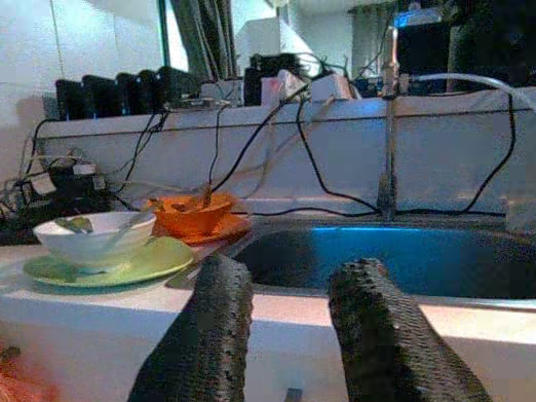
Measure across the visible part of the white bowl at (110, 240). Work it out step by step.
True size ≈ 12.9 cm
Edge pixels: (46, 247), (148, 237)
Size in pixels = √((148 - 46)² + (247 - 237)²) = 102 px
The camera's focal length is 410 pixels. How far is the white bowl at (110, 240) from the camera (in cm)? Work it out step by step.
Depth = focal length × true size / size in pixels = 410 × 12.9 / 102 = 51.9 cm
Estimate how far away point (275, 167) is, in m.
0.907
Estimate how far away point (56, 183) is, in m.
0.954
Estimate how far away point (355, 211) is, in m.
0.867
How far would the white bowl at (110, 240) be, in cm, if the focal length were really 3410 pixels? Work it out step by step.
Depth = focal length × true size / size in pixels = 3410 × 12.9 / 102 = 431.3 cm
